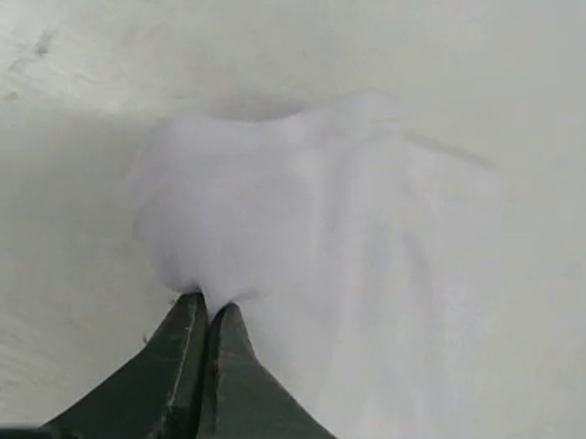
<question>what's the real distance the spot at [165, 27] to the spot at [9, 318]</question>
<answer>My estimate is 13.9cm.</answer>
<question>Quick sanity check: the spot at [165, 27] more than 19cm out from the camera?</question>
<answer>yes</answer>
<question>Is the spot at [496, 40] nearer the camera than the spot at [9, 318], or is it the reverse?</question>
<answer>Closer: the spot at [9, 318]</answer>
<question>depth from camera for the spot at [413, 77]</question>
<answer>Roughly 32.4cm from the viewpoint.</answer>
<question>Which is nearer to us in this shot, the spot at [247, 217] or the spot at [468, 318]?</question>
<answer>the spot at [247, 217]</answer>
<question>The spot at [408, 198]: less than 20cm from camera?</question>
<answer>no</answer>
